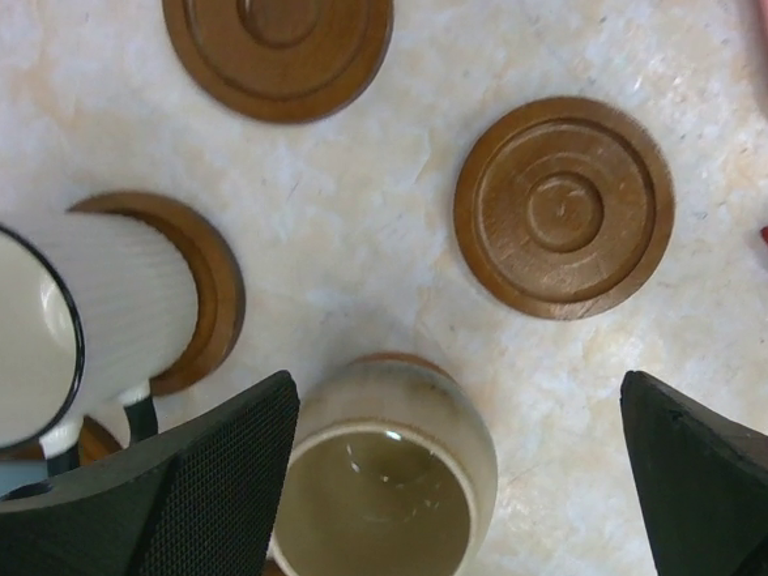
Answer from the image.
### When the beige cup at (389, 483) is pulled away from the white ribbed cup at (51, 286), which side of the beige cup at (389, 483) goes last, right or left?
left

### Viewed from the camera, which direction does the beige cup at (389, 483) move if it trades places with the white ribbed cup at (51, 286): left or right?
left

